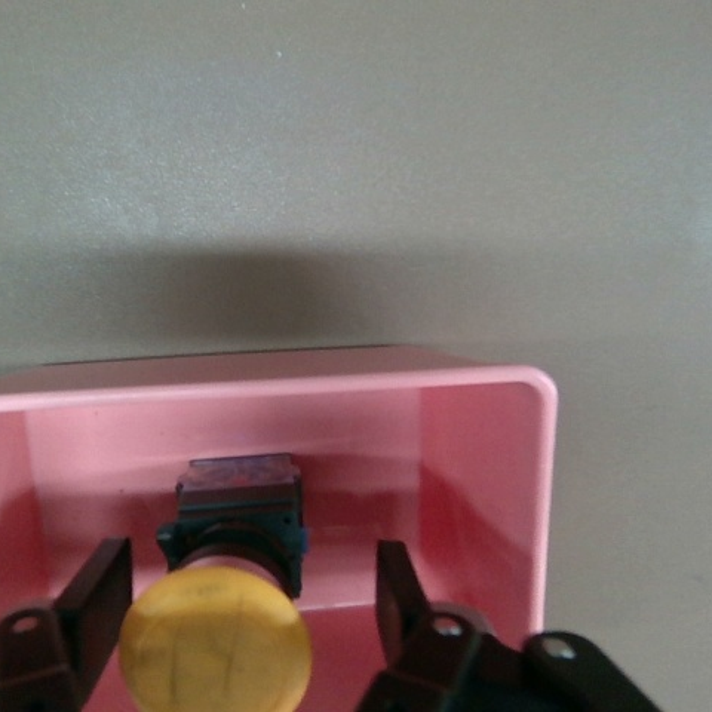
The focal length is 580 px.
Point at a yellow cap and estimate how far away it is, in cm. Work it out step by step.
Location: (214, 641)
Opposite edges: (120, 639), (307, 639)
Apparent size = 307 - 120 = 187 px
Real size ≈ 3.7 cm
Distance = focal length * real size / apparent size = 580 * 3.7 / 187 = 11.5 cm
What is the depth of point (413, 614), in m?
0.118
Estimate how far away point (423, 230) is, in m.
0.181
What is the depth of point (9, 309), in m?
0.173
